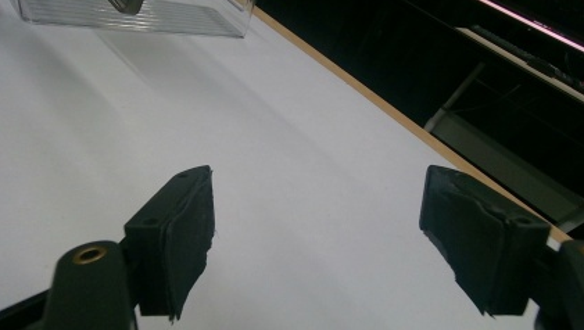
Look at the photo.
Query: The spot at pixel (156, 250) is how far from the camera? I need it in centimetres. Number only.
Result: 6.3
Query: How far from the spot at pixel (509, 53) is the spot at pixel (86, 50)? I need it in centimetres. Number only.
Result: 139.7
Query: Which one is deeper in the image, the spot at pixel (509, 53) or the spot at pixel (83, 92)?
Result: spot at pixel (509, 53)
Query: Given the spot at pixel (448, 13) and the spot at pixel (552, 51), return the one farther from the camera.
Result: spot at pixel (448, 13)
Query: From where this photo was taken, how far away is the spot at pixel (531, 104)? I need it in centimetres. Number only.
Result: 142.7
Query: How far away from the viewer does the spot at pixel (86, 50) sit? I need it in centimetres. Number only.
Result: 27.1
